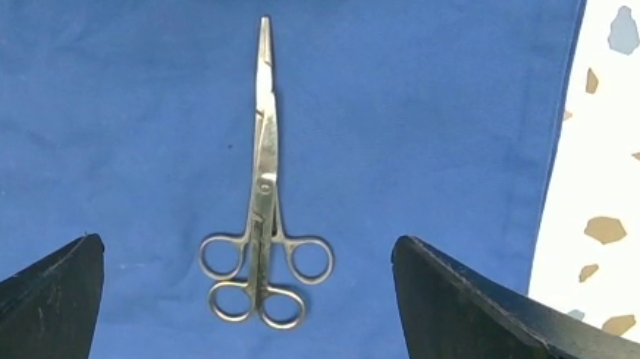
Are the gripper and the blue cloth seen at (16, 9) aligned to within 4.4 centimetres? No
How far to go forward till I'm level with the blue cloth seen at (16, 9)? 13.4 centimetres
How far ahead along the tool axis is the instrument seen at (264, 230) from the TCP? 8.8 centimetres
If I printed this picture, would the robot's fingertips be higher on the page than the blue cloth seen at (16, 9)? No
